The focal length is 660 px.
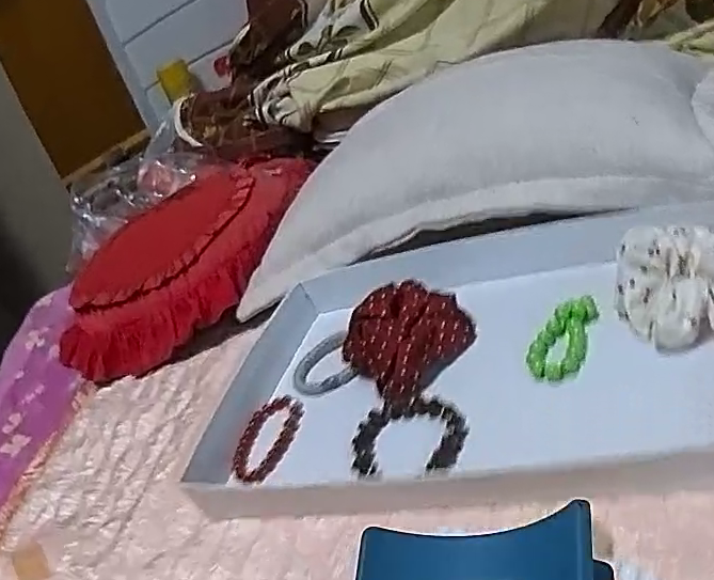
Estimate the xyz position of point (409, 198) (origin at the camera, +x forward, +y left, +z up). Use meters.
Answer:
(0.487, -0.036, 0.068)

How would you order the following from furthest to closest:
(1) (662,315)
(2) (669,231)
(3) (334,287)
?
(3) (334,287) → (2) (669,231) → (1) (662,315)

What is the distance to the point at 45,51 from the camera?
1389 mm

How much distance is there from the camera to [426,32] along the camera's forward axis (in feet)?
3.127

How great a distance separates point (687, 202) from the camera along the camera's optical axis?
1.266 ft

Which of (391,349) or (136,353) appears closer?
(391,349)

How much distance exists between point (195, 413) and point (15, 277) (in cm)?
164.2

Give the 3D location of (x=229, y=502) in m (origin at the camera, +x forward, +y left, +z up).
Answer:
(0.365, 0.077, -0.118)

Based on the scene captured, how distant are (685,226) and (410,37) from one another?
2.255ft

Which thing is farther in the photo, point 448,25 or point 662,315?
point 448,25

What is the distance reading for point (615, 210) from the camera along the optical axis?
0.412m

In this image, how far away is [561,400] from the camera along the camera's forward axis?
0.331 meters

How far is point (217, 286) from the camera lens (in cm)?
59.0

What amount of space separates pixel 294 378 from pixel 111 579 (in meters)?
0.186

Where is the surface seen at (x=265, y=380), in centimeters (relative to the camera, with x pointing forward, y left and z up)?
(47.0, 6.7, -6.2)

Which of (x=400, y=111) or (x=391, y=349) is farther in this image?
(x=400, y=111)

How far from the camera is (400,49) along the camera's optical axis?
95.0 cm

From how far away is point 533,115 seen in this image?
45.2 cm

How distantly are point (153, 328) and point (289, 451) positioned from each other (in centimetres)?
25.2

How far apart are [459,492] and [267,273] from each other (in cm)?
31.7

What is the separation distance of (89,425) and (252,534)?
12.03 inches

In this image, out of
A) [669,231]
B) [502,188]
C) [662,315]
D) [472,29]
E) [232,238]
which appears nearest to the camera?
[662,315]

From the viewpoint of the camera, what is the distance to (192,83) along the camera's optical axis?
1.321 meters
